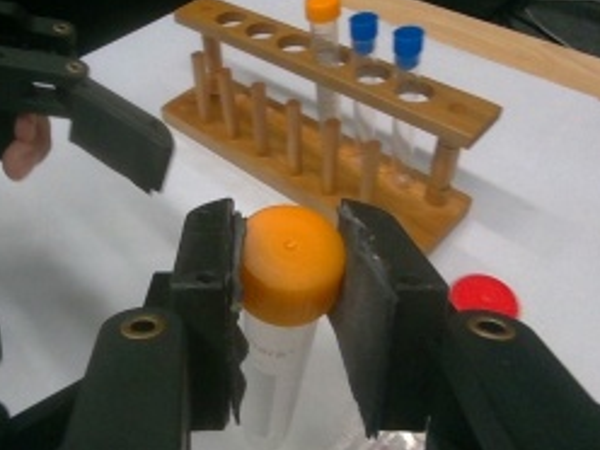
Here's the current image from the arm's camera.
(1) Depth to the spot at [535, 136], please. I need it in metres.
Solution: 0.418 m.
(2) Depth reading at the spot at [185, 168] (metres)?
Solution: 0.396 m.
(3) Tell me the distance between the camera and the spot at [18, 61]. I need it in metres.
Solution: 0.161 m.
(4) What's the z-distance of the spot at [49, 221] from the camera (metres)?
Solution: 0.357 m.
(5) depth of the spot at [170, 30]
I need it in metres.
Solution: 0.541 m.
